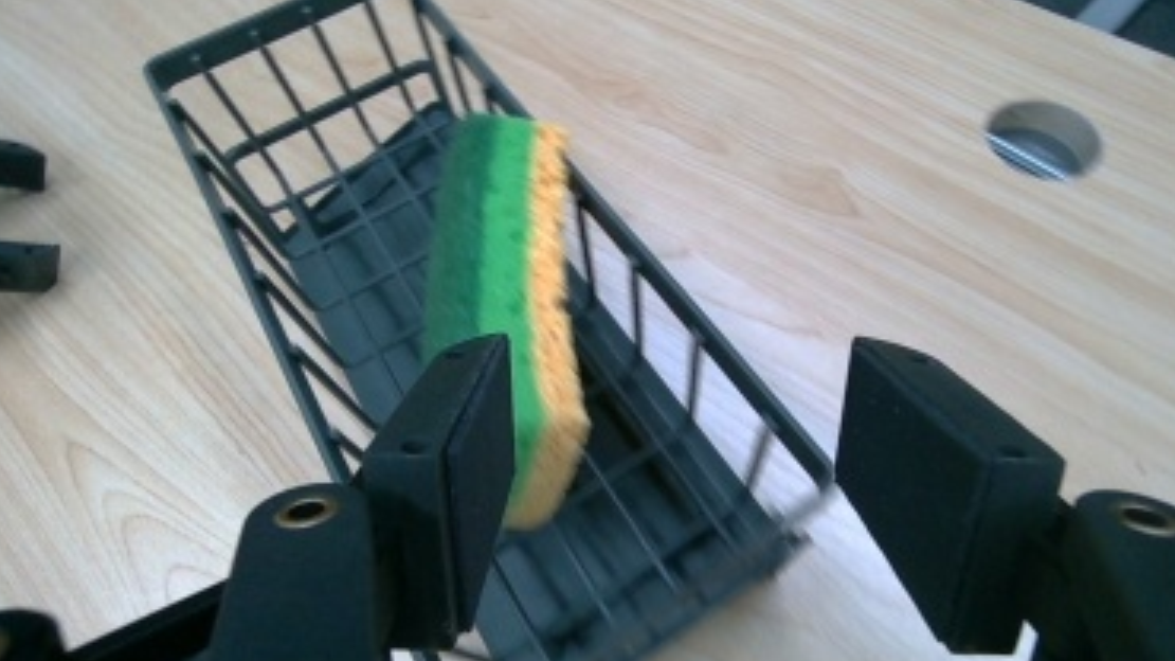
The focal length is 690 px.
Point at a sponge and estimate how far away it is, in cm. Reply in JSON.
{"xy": [496, 252], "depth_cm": 16.6}
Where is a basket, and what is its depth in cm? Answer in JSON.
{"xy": [630, 573], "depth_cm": 20.8}
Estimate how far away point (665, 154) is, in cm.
32.5
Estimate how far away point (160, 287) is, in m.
0.31
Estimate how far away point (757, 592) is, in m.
0.23
